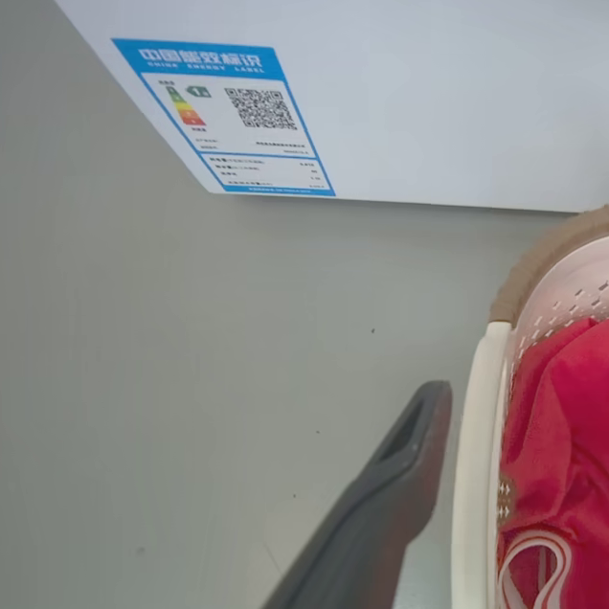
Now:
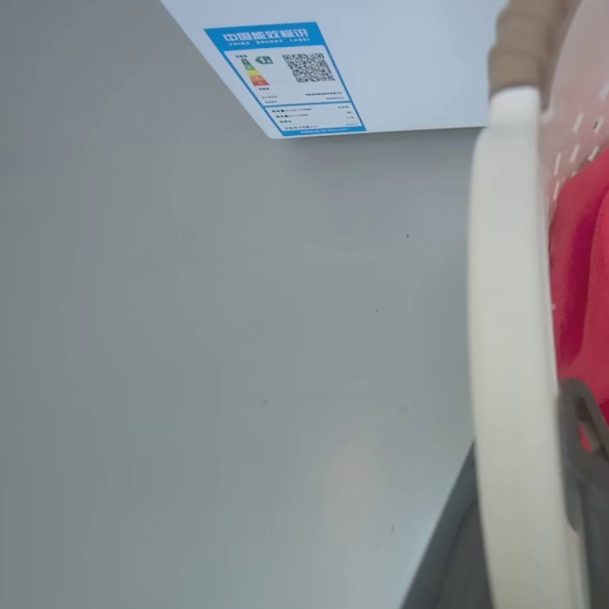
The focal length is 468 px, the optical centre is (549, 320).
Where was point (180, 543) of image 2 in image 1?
[182, 578]
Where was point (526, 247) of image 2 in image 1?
[495, 392]
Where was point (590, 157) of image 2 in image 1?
[546, 334]
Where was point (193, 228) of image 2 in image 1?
[263, 336]
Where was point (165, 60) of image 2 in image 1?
[273, 220]
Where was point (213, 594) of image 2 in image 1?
out of view
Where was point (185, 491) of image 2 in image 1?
[199, 535]
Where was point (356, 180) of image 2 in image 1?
[388, 321]
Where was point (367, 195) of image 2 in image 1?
[393, 333]
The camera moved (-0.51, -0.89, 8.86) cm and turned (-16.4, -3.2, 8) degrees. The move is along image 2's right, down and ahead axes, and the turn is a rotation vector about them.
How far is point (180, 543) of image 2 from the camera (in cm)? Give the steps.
Match in image 1: (182, 578)
Lens distortion: too large to triangulate
Estimated depth ≈ 19.8 cm
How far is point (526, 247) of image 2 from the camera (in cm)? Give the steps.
Match in image 1: (495, 392)
Lens distortion: small
Corrected for the turn = (495, 392) rotated by (16.4, 3.2, -8) degrees = (523, 262)
Shift in y = 262 - 247 = 15 px
Pixels from centre = 262 - 320 = -58 px
Depth = (focal length · move down - pixels from centre · move ahead) / shift = (468 · (-0.89) - (-58) · 8.86) / 15 = (-416.52 - (-513.88)) / 15 = 97.36 / 15 = 6.5 cm
